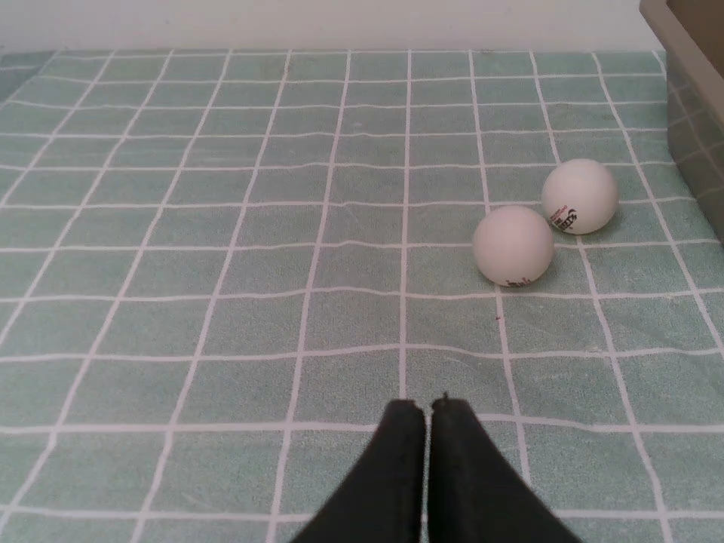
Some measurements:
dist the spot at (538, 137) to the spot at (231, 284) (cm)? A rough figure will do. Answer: About 22 centimetres.
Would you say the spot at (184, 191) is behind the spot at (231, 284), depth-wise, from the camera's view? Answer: Yes.
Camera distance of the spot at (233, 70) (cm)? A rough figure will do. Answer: About 53 centimetres.
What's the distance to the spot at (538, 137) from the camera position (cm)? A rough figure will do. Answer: About 44 centimetres.
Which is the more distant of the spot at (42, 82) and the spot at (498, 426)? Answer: The spot at (42, 82).
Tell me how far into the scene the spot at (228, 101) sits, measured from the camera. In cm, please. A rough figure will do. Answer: About 50 centimetres.
